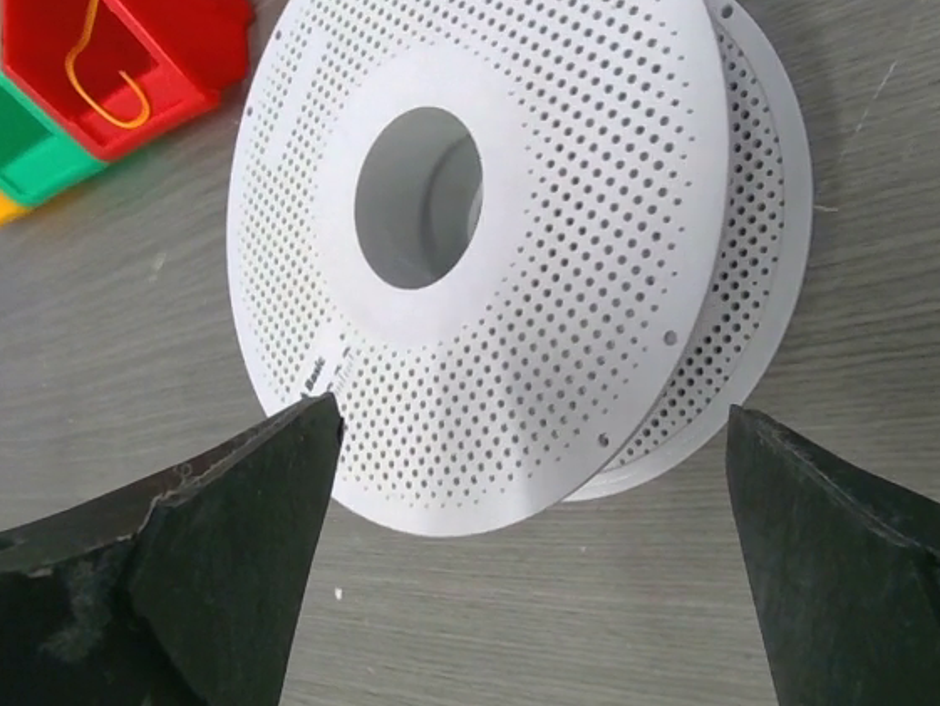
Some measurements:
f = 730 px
Compared with the spool near (453, 99), which side is the red bin near (123, 10) on in the image, left or right? Answer: Left
The red bin near (123, 10) is fixed in place. Closer to the camera or farther from it: which way does the spool near (453, 99) have to go to reach it? Answer: Farther
